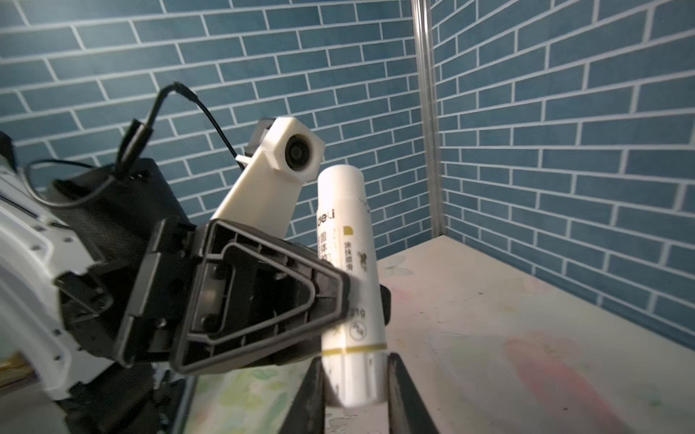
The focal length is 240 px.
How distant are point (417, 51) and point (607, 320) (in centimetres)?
70.2

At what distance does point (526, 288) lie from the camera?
20.09 inches

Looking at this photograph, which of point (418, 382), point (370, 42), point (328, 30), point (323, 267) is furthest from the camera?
point (370, 42)

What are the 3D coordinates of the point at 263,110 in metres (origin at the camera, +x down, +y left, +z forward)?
(-0.261, 0.215, 0.585)

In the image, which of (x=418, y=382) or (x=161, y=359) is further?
(x=418, y=382)

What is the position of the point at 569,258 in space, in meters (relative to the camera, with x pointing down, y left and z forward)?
(0.057, -0.428, 0.486)

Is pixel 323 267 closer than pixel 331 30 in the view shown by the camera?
Yes

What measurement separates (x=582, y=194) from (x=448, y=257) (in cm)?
31.2

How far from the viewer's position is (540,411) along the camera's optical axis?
312mm

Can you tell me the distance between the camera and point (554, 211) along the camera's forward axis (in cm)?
48.8

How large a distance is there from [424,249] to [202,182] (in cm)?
61.4

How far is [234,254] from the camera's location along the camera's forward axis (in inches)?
4.62

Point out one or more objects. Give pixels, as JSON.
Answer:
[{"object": "yellow ring", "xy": [354, 349]}]

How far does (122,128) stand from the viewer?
0.504 metres

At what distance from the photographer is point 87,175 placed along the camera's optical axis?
15.0 centimetres

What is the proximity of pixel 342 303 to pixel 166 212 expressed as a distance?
165 millimetres

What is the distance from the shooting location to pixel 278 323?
0.097m

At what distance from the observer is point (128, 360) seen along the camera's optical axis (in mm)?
104
